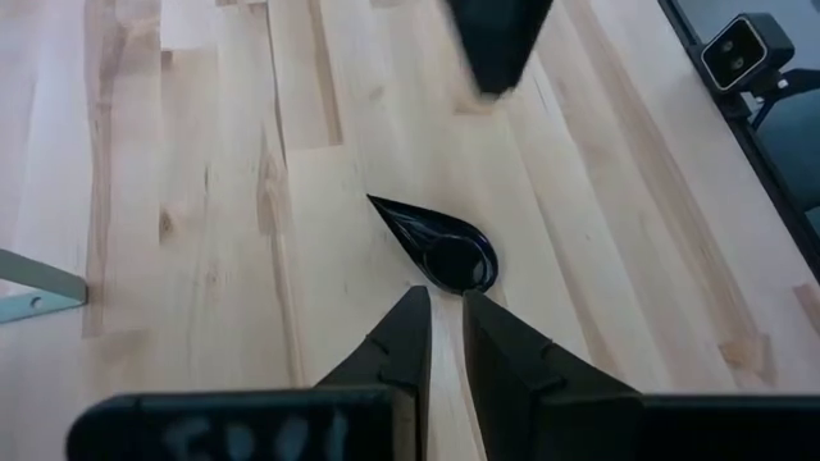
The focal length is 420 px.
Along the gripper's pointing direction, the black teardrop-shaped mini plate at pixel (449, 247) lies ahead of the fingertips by 16.1 cm.
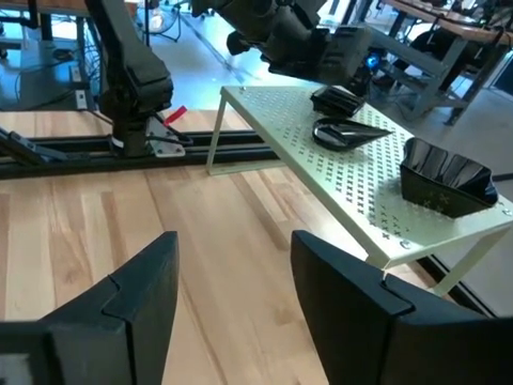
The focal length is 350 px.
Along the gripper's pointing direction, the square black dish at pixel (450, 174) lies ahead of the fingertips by 25.7 cm.
